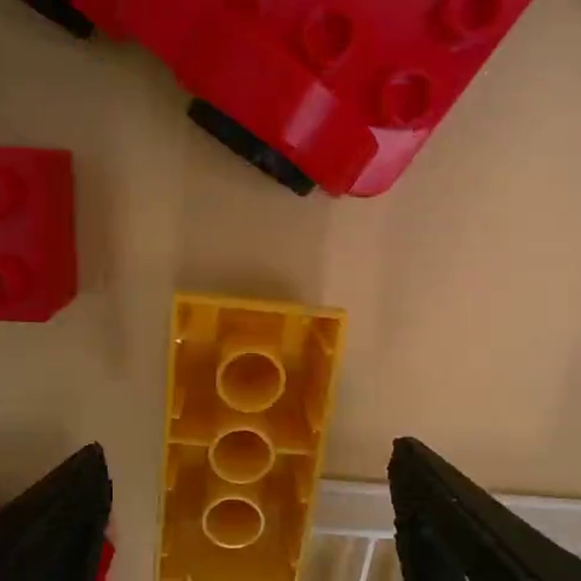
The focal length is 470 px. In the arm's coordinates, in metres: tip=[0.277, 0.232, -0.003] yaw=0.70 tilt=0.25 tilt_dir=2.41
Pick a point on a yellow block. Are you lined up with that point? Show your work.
Yellow block: at (241, 454)
Spot straight below the gripper: (251, 463)
Offset right in the picture ~ -0.002 m
Offset up in the picture ~ 0.001 m
Picture right, in the arm's axes = (cos(yaw), sin(yaw)) = (cos(0.70), sin(0.70)) = (0.765, 0.644)
Picture up, in the arm's axes = (-sin(yaw), cos(yaw)) = (-0.644, 0.765)
Move = offset right * picture right + offset up * picture up = -0.002 * (0.765, 0.644) + 0.001 * (-0.644, 0.765) = (-0.002, -0.001) m
Goal = tip + move = (0.277, 0.232) + (-0.002, -0.001) = (0.275, 0.231) m
Distance to move = sqrt((-0.002)**2 + (-0.001)**2) = 0.002 m
Lined up (within 0.02 m)? 0.002 < 0.02, so yes
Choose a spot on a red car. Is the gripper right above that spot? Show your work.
Red car: at (335, 91)
Spot straight below the gripper: (251, 463)
Offset right in the picture ~ 0.015 m
Offset up in the picture ~ 0.070 m
Picture right, in the arm's axes = (cos(yaw), sin(yaw)) = (cos(0.70), sin(0.70)) = (0.765, 0.644)
Picture up, in the arm's axes = (-sin(yaw), cos(yaw)) = (-0.644, 0.765)
Move = offset right * picture right + offset up * picture up = 0.015 * (0.765, 0.644) + 0.070 * (-0.644, 0.765) = (-0.034, 0.063) m
Goal = tip + move = (0.277, 0.232) + (-0.034, 0.063) = (0.243, 0.295) m
Distance to move = sqrt((-0.034)**2 + 0.063**2) = 0.072 m
Lined up (within 0.02 m)? 0.072 >= 0.02, so no
